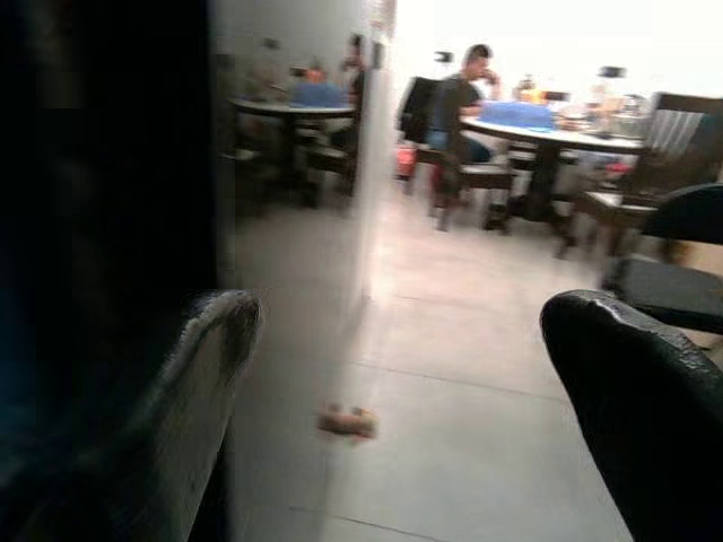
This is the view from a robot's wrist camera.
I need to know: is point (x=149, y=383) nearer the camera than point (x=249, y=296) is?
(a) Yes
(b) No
(a) Yes
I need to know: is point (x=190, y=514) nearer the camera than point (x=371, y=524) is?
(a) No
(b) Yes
(b) Yes
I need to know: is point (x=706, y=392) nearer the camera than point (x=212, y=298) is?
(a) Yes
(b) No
(a) Yes
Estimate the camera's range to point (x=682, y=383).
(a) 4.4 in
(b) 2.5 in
(b) 2.5 in
